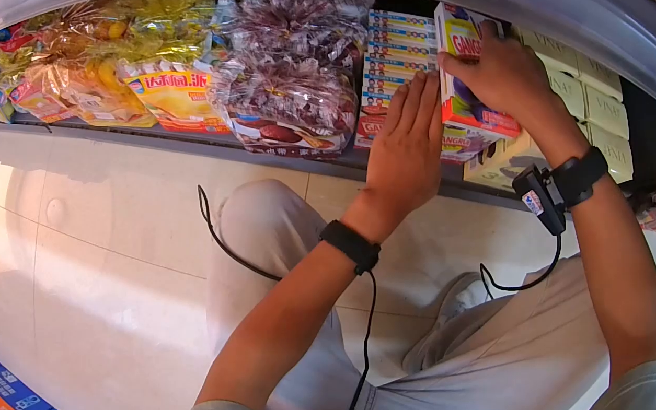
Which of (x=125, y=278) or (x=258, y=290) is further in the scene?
(x=125, y=278)

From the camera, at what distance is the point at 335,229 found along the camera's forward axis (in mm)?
323

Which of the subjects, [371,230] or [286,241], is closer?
[371,230]

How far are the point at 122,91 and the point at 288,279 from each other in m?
0.393

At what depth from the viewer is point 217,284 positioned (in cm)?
38.3

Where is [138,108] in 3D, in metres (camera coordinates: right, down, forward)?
(-0.321, -0.165, 0.465)

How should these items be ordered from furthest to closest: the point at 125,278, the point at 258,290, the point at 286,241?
1. the point at 125,278
2. the point at 286,241
3. the point at 258,290

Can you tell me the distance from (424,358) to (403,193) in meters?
0.399

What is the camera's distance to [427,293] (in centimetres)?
66.9

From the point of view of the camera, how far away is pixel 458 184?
508mm

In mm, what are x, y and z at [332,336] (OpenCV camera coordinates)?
(8, 169, 392)

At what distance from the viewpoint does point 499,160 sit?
14.97 inches

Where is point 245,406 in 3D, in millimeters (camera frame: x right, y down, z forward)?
(-66, 173, 230)

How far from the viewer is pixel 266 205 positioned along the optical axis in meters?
0.419

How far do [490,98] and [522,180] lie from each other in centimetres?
8.3

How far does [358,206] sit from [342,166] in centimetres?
20.3

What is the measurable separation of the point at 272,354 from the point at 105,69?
43.5 centimetres

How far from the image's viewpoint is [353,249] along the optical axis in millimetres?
309

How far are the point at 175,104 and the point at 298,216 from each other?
0.238 metres

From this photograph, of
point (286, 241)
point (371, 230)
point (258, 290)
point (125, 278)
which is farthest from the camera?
point (125, 278)

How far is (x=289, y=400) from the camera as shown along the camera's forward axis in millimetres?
325

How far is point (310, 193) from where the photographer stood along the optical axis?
704mm
